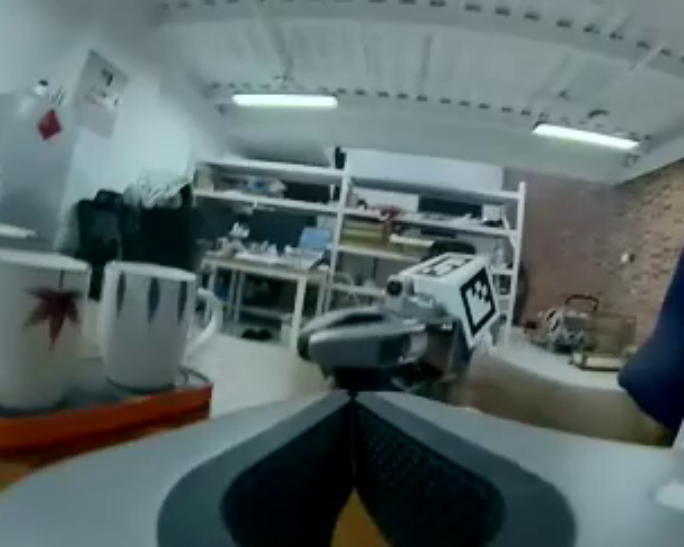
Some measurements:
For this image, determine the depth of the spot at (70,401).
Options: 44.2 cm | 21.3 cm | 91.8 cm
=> 21.3 cm
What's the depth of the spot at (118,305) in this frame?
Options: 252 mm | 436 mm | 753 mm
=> 252 mm
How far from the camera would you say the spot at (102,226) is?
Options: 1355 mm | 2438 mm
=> 2438 mm
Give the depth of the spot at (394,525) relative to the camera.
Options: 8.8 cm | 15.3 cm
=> 8.8 cm
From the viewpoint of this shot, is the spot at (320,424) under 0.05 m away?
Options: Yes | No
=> No
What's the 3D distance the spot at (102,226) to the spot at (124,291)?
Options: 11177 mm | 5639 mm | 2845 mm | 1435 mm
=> 2845 mm
